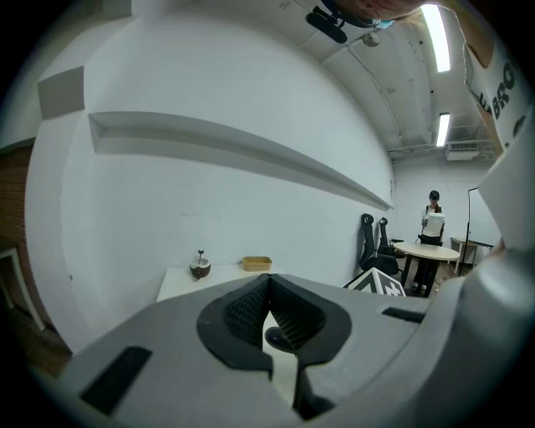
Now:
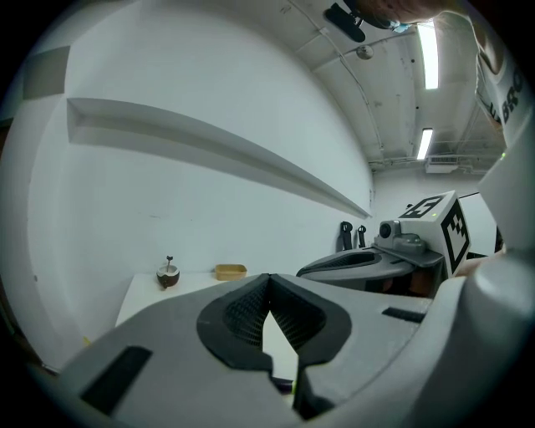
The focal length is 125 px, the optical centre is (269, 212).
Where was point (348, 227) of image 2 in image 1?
[369, 220]
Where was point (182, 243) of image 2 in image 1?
[212, 238]
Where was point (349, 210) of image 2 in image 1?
[370, 202]
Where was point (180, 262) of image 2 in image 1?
[212, 255]
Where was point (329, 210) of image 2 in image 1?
[351, 202]
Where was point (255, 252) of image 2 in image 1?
[279, 245]
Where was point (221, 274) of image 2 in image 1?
[249, 265]
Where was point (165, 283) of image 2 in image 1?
[199, 274]
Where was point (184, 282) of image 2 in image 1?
[214, 274]
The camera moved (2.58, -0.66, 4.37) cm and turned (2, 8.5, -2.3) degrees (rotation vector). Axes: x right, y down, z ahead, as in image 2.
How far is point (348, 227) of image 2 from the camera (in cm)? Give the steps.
In image 1: (369, 220)
Lens distortion: too large to triangulate
Depth ≈ 200.9 cm
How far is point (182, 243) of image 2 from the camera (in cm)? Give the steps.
In image 1: (212, 238)
Lens distortion: too large to triangulate
Depth ≈ 57.7 cm
